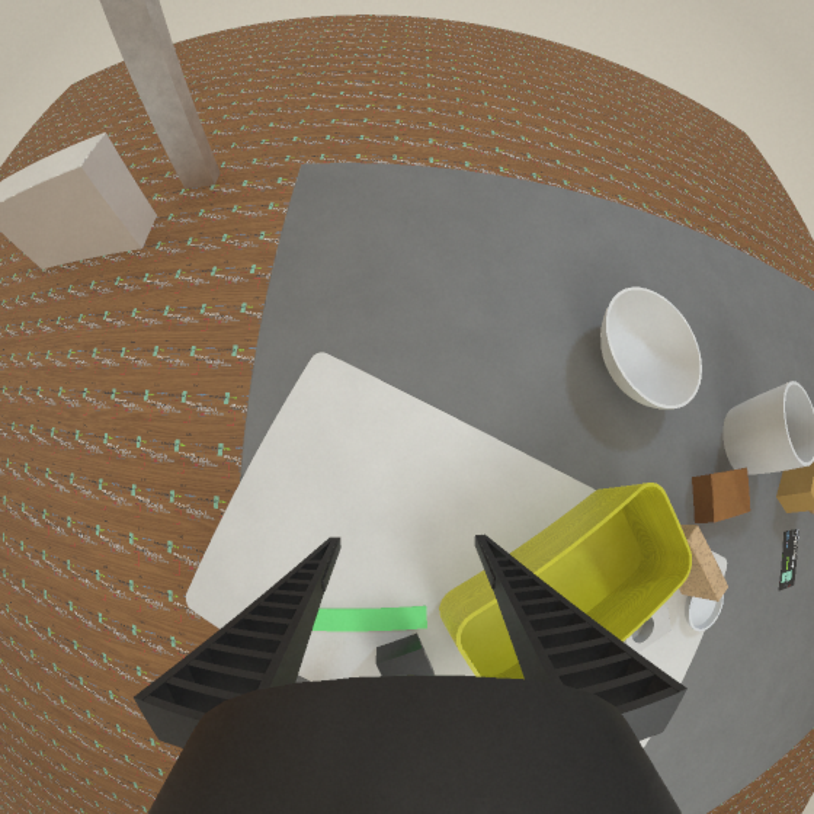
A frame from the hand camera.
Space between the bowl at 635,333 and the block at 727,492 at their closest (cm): 8
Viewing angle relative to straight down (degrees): 15
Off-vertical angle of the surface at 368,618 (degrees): 90
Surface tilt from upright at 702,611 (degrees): 89
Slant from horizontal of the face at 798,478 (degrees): 90
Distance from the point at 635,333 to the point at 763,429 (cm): 19
